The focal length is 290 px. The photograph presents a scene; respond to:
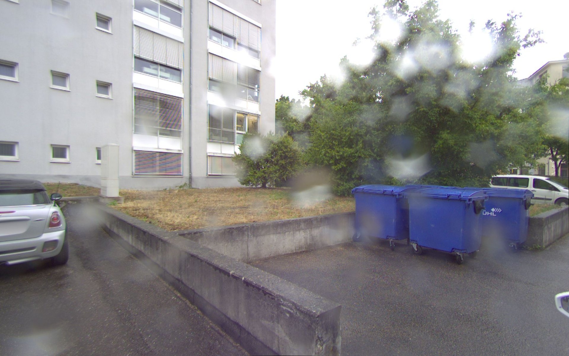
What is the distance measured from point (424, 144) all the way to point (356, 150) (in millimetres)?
2588

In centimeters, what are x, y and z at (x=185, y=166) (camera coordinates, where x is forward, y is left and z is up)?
(1721, 600, 76)

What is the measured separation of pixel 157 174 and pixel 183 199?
7837 mm

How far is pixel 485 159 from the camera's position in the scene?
36.5 feet

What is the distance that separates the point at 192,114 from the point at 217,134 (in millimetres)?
2016

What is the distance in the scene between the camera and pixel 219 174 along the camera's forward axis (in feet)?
62.2

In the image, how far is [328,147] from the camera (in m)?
12.4

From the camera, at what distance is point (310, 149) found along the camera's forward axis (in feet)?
42.7

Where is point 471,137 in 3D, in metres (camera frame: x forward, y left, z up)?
(11.45, -7.25, 1.62)

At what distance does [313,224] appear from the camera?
6.21m

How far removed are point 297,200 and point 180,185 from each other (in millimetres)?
8605

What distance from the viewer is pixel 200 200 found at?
9125 mm

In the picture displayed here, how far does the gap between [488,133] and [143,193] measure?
40.2ft

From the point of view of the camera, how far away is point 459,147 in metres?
9.75

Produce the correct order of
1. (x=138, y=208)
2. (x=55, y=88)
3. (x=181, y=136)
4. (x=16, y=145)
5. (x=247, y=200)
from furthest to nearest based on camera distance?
1. (x=181, y=136)
2. (x=55, y=88)
3. (x=16, y=145)
4. (x=247, y=200)
5. (x=138, y=208)

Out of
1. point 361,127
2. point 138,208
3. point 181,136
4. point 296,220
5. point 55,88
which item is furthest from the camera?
point 181,136

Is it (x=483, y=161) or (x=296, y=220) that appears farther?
(x=483, y=161)

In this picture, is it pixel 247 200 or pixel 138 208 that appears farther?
pixel 247 200

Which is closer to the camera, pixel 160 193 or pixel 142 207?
pixel 142 207

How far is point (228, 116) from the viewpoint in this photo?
20.0m

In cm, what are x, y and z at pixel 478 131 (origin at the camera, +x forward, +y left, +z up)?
(965, -634, 154)

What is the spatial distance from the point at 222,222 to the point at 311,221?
1.90 m

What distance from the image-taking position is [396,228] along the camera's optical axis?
6.33 m
